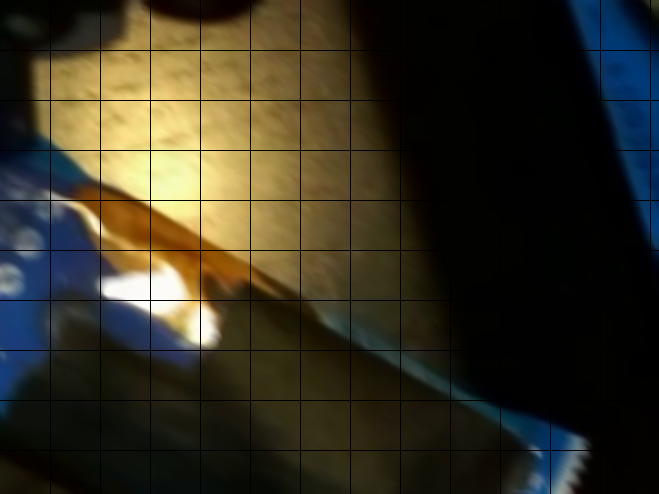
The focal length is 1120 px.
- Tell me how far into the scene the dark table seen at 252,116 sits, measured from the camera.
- approximately 7.9 inches
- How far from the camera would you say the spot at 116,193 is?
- approximately 6.4 inches
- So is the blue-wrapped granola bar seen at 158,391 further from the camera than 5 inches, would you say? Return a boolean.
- true
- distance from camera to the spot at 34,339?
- approximately 6.0 inches
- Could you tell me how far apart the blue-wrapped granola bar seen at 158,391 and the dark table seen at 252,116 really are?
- approximately 2.3 inches
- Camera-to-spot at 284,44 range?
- approximately 8.1 inches
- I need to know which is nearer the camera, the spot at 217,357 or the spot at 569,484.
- the spot at 217,357
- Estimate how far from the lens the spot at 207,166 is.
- approximately 7.7 inches
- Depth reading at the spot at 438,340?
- approximately 8.3 inches
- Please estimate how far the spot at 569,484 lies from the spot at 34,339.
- approximately 3.8 inches
